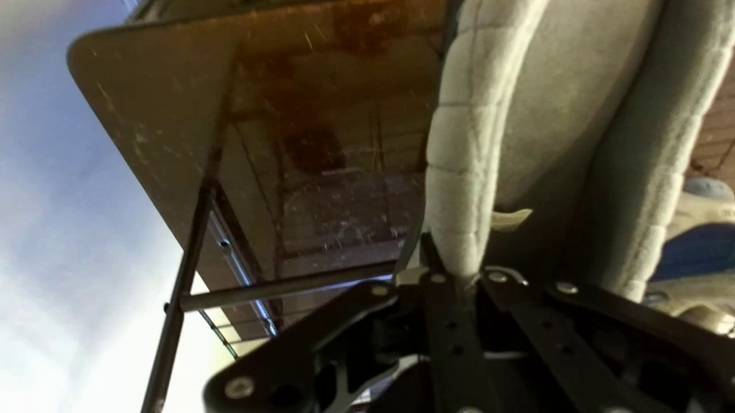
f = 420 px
Q: Can you tell how far the spot at [217, 282] is from the camera?
A: about 54.7 cm
Q: The spot at [352, 100] is how far from the camera?
A: about 39.2 cm
Q: Need depth of the spot at [217, 125] from the camera.
A: about 39.5 cm
Q: What's the camera's distance to the spot at [279, 286]?
A: about 34.0 cm
Q: Determine the additional camera distance of the spot at [397, 16] over the spot at [625, 100].
A: about 18.7 cm
Q: Find the depth of the spot at [362, 297].
A: about 11.6 cm
